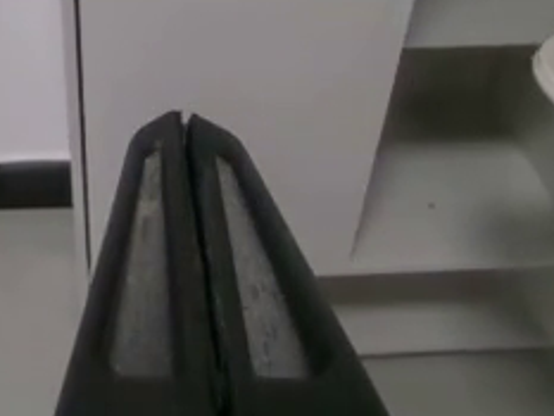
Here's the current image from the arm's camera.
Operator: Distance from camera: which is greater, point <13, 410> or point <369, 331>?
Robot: point <369, 331>
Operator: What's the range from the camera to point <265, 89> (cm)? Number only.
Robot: 57.8
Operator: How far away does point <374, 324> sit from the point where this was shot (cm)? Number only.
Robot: 85.4
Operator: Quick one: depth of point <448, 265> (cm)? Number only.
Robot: 76.8
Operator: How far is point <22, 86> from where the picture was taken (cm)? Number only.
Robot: 79.0
